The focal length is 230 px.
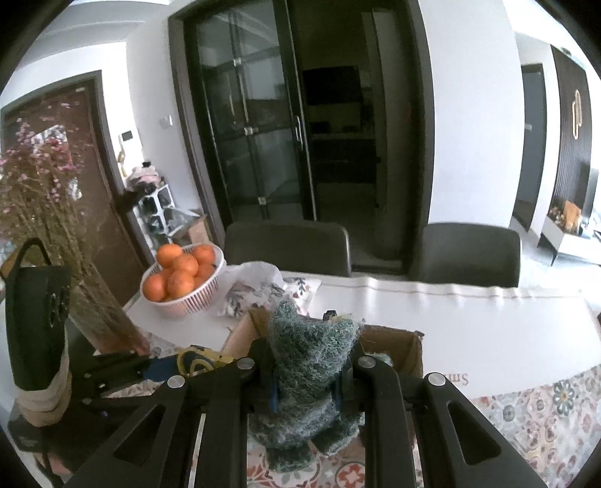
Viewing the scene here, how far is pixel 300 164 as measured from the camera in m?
1.332

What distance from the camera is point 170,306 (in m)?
0.459

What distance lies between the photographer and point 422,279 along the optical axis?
0.537 metres

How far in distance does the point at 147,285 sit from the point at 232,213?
1342 mm

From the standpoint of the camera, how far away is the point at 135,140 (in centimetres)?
132.7

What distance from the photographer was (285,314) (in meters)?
0.087

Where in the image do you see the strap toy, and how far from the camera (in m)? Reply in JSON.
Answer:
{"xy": [195, 362], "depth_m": 0.147}

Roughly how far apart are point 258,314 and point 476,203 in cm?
133.5

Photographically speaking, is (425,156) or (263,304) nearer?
(263,304)

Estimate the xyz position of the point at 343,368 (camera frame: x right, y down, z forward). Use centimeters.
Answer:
(1.5, 4.1, 7.9)

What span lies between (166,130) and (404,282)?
69.54 inches

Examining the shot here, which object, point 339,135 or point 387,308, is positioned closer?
point 387,308

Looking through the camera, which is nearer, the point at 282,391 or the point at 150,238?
the point at 282,391

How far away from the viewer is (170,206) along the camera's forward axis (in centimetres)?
157.4

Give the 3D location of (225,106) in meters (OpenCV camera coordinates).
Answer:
(-0.516, -0.997, 1.222)

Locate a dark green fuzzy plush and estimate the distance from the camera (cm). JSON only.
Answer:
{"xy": [312, 368], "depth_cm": 7.3}

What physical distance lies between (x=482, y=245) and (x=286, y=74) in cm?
127.4

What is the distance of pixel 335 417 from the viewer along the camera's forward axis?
0.286 ft

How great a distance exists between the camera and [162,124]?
1254mm
